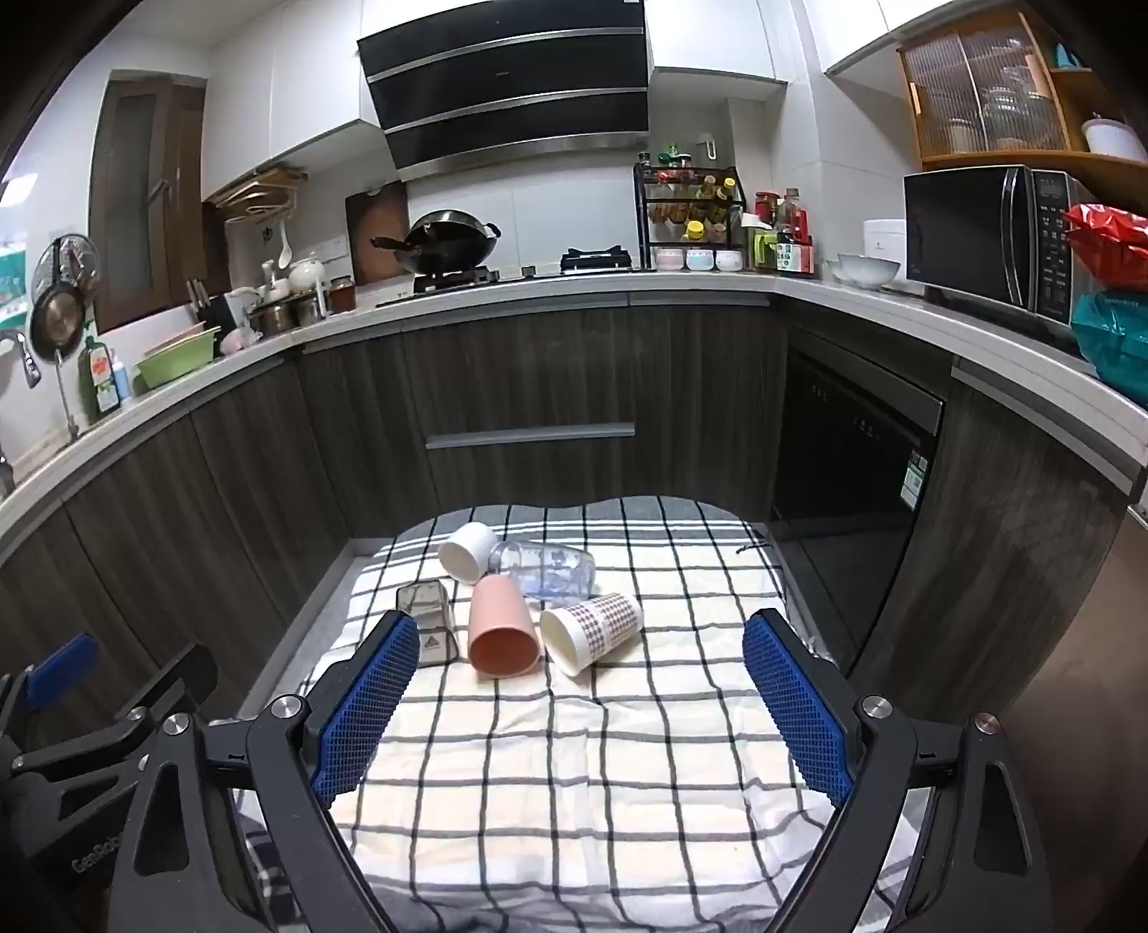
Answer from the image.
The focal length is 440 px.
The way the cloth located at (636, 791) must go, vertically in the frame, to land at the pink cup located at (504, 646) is up.
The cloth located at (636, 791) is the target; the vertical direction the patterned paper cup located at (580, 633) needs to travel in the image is down.
